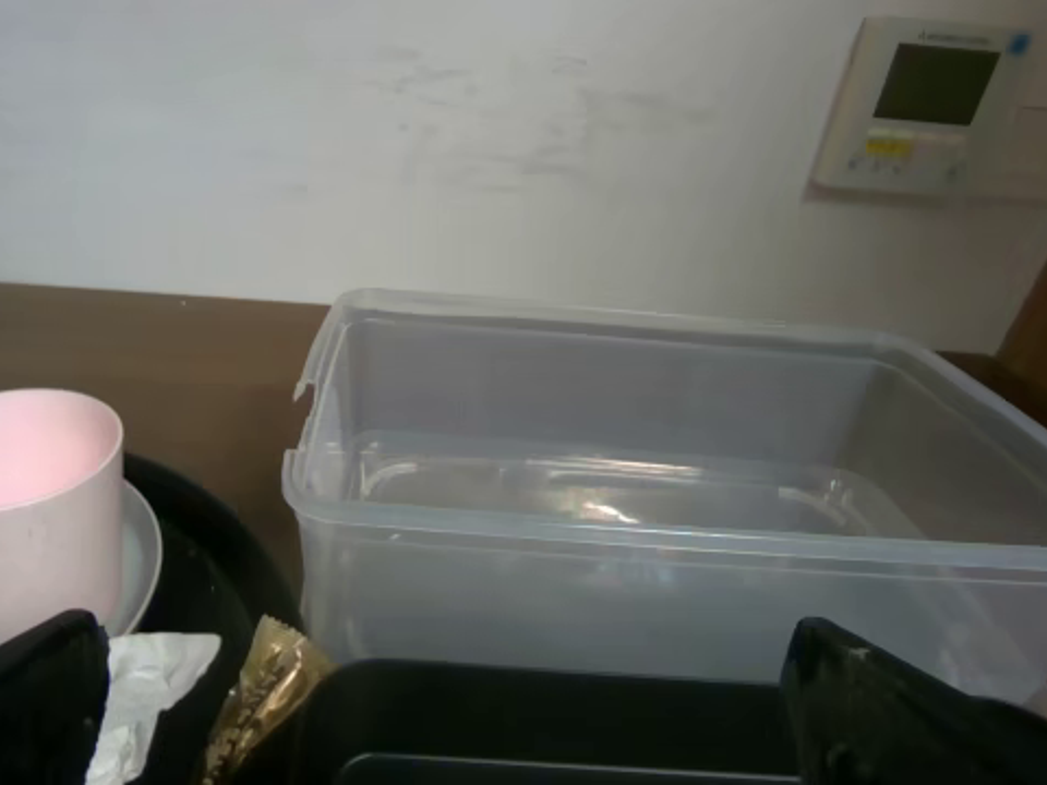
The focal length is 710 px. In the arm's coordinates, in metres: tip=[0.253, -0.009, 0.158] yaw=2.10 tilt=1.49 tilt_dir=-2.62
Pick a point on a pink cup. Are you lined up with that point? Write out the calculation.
Pink cup: pixel (3, 467)
Where the gripper would land, going straight down: below the image
Gap right in the image ≈ -0.177 m
Gap up in the image ≈ 0.177 m
Image right, in the arm's axes = (cos(yaw), sin(yaw)) = (cos(2.10), sin(2.10)) = (-0.505, 0.863)
Image up, in the arm's axes = (-sin(yaw), cos(yaw)) = (-0.863, -0.505)
Move = gap right × image right + gap up × image up = -0.177 × (-0.505, 0.863) + 0.177 × (-0.863, -0.505) = (-0.063, -0.242) m
New position = tip + move = (0.253, -0.009) + (-0.063, -0.242) = (0.190, -0.251) m
Length of the move = √((-0.063)² + (-0.242)²) = 0.250 m
Lined up (within 0.02 m)? 0.250 ≥ 0.02, so no
